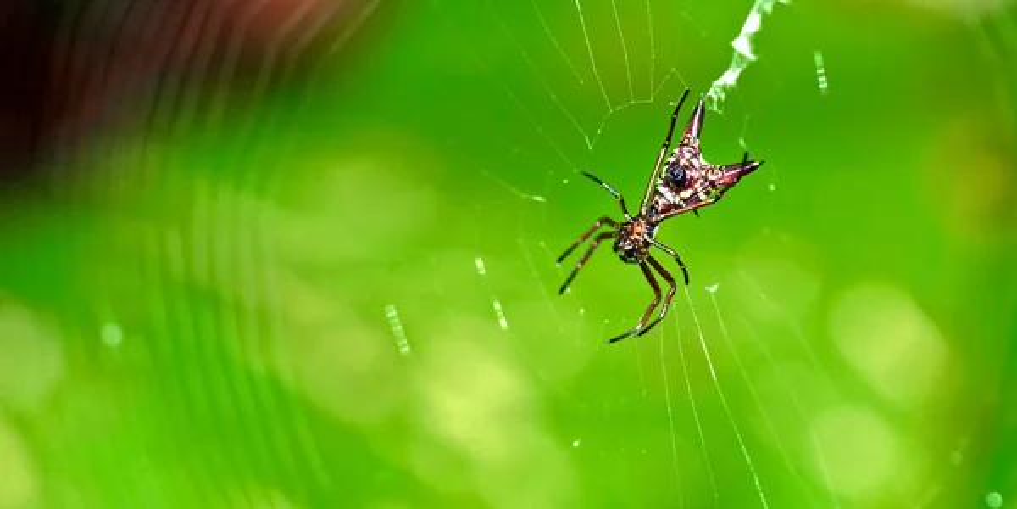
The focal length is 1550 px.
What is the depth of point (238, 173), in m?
0.103
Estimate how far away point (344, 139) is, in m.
0.102
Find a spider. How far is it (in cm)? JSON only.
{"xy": [660, 207], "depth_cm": 9.8}
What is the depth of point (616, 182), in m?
0.096
